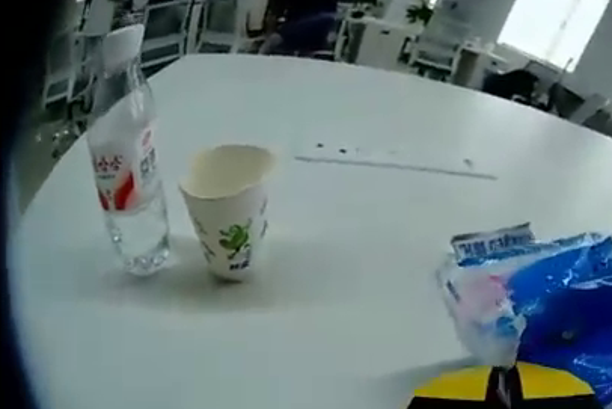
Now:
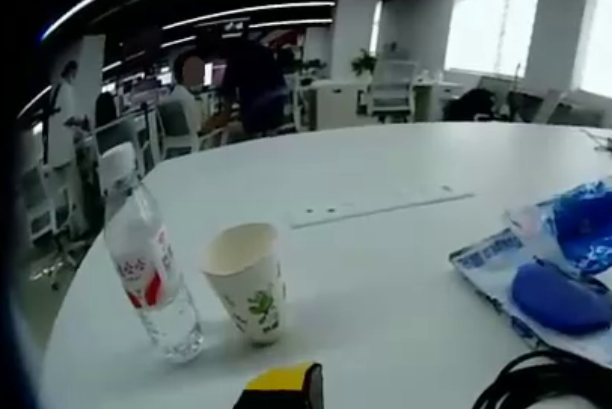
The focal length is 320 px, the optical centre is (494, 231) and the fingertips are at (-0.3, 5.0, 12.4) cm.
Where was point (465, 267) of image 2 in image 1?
[463, 259]
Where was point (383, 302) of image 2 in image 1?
[366, 268]
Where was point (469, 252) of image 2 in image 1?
[474, 240]
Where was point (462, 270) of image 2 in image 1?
[456, 263]
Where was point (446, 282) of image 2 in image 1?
[436, 269]
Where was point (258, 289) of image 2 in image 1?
[234, 222]
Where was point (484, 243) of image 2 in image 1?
[493, 234]
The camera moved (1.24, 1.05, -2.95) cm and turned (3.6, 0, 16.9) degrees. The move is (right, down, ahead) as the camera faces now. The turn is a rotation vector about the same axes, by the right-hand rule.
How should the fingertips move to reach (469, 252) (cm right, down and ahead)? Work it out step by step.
Match in image 1: (474, 240)
Lens distortion: small
Without the rotation = (474, 240) rotated by (-3.6, 0, -16.9) degrees = (480, 265)
Parallax in y = 265 - 252 = 13 px
Pixels from centre = 265 - 231 = 34 px
Depth = (focal length * move down - pixels from centre * move ahead) / parallax = (320 * 1.05 - 34 * (-2.95)) / 13 = (336 - (-100.3)) / 13 = 436.3 / 13 = 33.6 cm
Right of the camera = (x - centre x) * depth / focal length = (469 - 494) * 33.6 / 320 = -2.6 cm
Down from the camera = (y - centre y) * depth / focal length = (252 - 231) * 33.6 / 320 = 2.2 cm
From the fingertips = (right, down, depth) - fingertips = (-2.6, 2.2, 33.6) - (-0.3, 5.0, 12.4) = (-2.3, -2.8, 21.2) cm
Between the fingers? no
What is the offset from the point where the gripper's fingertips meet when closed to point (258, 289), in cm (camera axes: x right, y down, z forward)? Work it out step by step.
Match in image 1: (234, 222)
Lens distortion: too large to triangulate
Depth ~ 18.0 cm
Right of the camera ~ -16.9 cm
Down from the camera ~ 4.1 cm
From the fingertips = (right, down, depth) - fingertips = (-16.9, 4.1, 18.0) - (-0.3, 5.0, 12.4) = (-16.6, -0.9, 5.6) cm
Between the fingers? no
